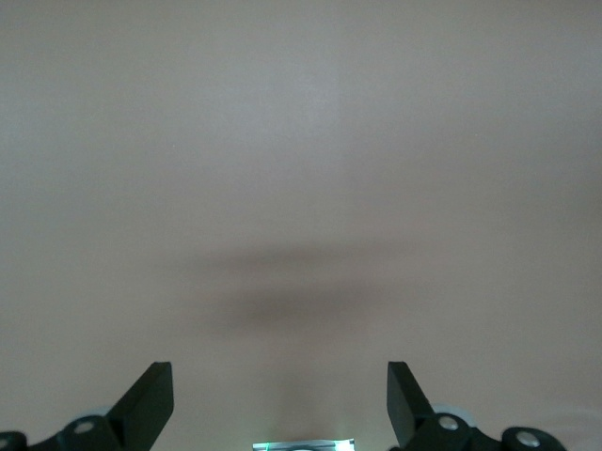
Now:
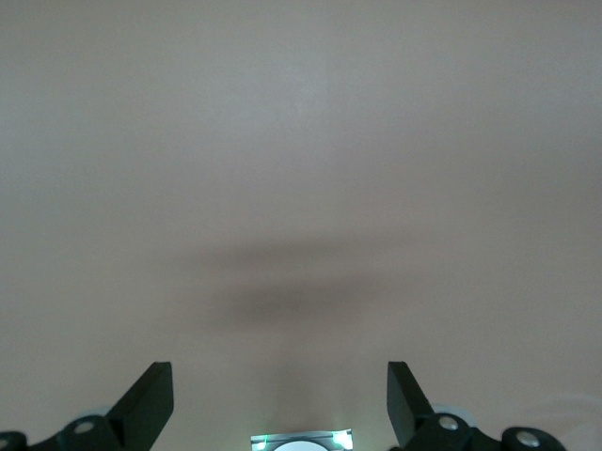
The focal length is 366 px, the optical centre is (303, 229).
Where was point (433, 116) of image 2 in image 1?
[442, 128]
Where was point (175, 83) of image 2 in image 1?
[188, 89]
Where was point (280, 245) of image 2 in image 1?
[288, 252]
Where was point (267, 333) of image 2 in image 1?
[272, 339]
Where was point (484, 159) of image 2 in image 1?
[492, 171]
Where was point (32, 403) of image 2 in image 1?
[33, 405]
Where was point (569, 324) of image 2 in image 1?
[573, 337]
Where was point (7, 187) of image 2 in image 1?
[18, 188]
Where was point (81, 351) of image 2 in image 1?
[84, 354]
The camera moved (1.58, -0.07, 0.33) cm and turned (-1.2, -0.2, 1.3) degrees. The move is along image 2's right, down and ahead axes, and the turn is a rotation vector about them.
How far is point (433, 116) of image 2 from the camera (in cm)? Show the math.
Match in image 1: (442, 128)
Lens distortion: small
Corrected for the turn = (442, 128) rotated by (1.2, 0.2, -1.3) degrees = (442, 116)
Parallax in x = 442 - 433 = 9 px, too small to triangulate
Estimated depth ≈ 57.9 cm
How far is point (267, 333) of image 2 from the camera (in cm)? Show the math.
Match in image 1: (272, 339)
Lens distortion: small
Corrected for the turn = (272, 339) rotated by (1.2, 0.2, -1.3) degrees = (276, 331)
Parallax in x = 276 - 267 = 9 px, too small to triangulate
Estimated depth ≈ 64.7 cm
